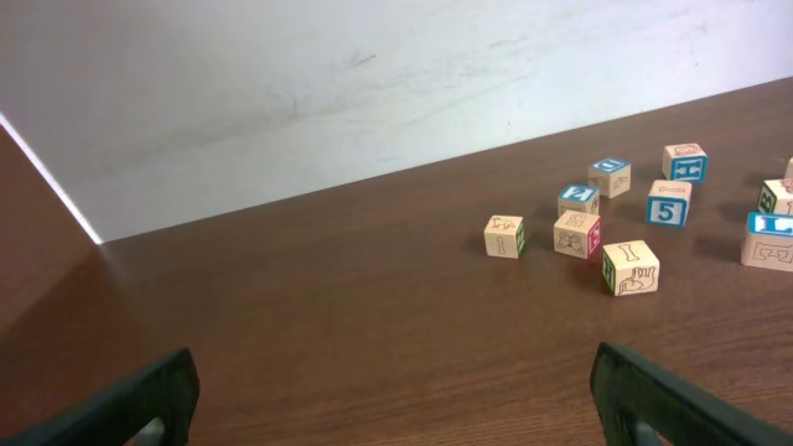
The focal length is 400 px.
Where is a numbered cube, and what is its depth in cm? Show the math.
Pixel: (632, 265)
Opposite edges: (628, 241), (634, 293)
Size in the image = sqrt((634 - 628)**2 + (293 - 241)**2) = 52 px
Physical size ~ 4.1 cm
Depth = focal length * physical size / size in the image = 400 * 4.1 / 52 = 31.5 cm
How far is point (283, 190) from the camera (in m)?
0.64
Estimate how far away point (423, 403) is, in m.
0.28
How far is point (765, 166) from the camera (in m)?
0.41
